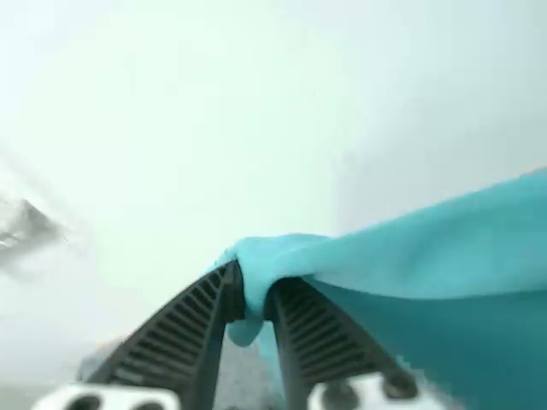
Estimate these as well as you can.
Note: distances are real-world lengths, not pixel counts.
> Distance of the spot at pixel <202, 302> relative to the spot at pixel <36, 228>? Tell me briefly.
The distance is about 51.4 centimetres.
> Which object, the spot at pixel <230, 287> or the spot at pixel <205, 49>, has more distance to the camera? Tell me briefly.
That's the spot at pixel <205, 49>.
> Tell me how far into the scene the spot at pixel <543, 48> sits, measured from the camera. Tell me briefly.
Close to 44.0 centimetres.
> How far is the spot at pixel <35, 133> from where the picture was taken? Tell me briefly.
I'd say 46.3 centimetres.
